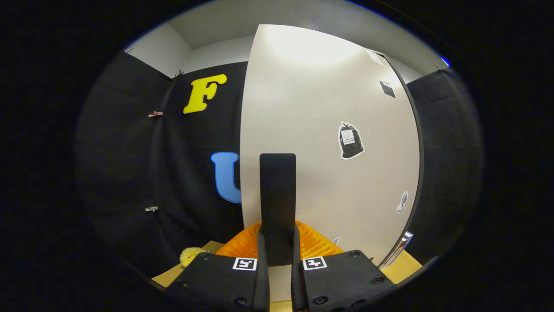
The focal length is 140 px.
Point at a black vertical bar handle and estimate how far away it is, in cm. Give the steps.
Pixel: (278, 164)
Endpoints: (261, 209), (295, 209)
Size in pixels = 295 - 261 = 34 px
True size: about 2.7 cm
Distance = focal length * true size / size in pixels = 140 * 2.7 / 34 = 11.1 cm
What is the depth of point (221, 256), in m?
0.063
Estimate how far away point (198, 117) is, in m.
0.659
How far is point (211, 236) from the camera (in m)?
0.648
